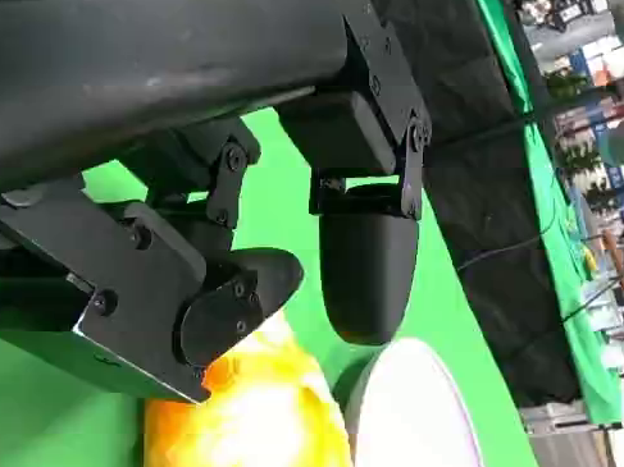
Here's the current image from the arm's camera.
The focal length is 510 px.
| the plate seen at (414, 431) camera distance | 345 millimeters |
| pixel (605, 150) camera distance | 1524 millimeters |
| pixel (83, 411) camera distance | 164 millimeters |
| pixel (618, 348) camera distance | 1007 millimeters |
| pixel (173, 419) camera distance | 160 millimeters |
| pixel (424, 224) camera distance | 527 millimeters |
